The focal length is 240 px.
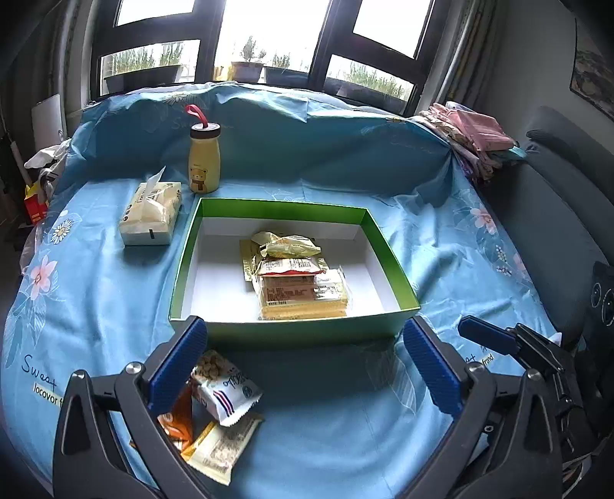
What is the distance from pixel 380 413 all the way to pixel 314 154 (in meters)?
0.553

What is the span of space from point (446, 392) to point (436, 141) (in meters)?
0.804

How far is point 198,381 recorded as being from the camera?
0.556 ft

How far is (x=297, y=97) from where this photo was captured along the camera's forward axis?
548 millimetres

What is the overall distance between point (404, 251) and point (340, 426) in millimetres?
331

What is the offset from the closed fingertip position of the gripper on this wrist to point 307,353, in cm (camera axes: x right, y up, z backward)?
(-0.1, -8.7, -12.9)

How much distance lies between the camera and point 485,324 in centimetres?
14.0

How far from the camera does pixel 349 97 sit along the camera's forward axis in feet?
3.875

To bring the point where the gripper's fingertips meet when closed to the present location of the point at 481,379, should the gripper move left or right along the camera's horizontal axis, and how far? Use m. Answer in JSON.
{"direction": "right", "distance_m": 0.061}

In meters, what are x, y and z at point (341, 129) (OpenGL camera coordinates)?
(0.088, 0.315, -0.552)

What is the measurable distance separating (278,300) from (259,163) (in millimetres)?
392

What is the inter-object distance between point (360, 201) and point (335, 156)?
0.142m

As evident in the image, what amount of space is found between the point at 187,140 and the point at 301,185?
301mm

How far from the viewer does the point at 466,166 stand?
631 millimetres

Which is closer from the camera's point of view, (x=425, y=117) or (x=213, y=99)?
(x=213, y=99)

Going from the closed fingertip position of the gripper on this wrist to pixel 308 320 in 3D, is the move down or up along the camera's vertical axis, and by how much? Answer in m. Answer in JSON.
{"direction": "down", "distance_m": 0.030}

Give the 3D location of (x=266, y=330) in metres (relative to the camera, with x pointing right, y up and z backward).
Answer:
(-0.040, -0.076, -0.214)

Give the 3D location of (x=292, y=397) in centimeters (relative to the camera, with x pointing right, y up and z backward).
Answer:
(-1.7, -15.8, -21.7)

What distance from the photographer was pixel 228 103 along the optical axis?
47.1 centimetres

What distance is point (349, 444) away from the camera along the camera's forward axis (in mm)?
182

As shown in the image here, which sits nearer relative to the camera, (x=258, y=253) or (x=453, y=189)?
(x=258, y=253)

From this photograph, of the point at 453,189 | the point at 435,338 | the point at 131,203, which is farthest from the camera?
the point at 453,189

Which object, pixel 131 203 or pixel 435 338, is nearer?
pixel 435 338

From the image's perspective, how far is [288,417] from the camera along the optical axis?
0.653 feet

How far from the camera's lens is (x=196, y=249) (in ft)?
1.004

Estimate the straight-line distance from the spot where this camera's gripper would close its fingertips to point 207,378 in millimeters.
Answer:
133

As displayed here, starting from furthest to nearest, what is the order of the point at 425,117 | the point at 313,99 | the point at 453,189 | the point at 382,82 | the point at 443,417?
the point at 382,82 → the point at 425,117 → the point at 453,189 → the point at 313,99 → the point at 443,417
